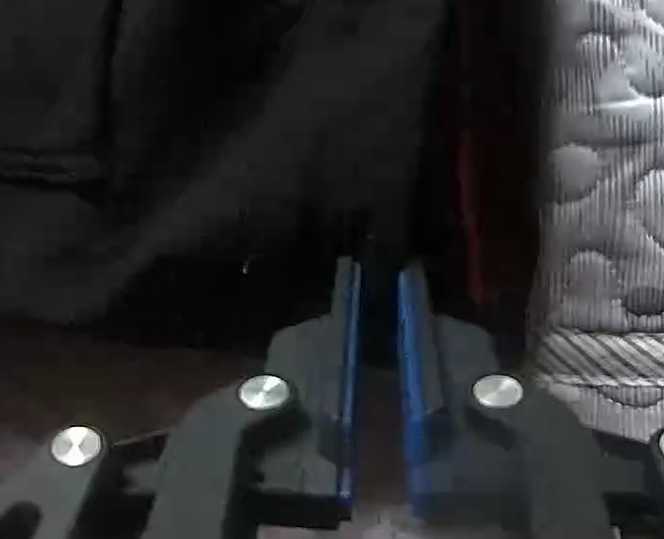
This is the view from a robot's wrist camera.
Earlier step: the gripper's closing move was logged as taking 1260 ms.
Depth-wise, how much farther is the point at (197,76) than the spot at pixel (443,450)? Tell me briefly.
77 mm.
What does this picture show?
It shows an open two-jawed gripper in front of dark fabric, with a grey quilted, padded-looking item on the right.
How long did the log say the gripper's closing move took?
The log said the closing move took 1260 ms.
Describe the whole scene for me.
A dark gripper with two jaws reaches in from the bottom of the picture, with blue on the inner faces of its jaws. Behind it is a large area of black or very dark fabric, with a dim reddish strip near its right side. On the right there is a grey quilted surface with a rounded pattern and a striped band, and the floor or surface below looks brownish.
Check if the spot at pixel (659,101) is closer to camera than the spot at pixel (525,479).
no
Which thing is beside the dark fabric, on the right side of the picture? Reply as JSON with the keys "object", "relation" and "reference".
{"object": "grey quilted patterned fabric", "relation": "to the right of", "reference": "dark fabric"}
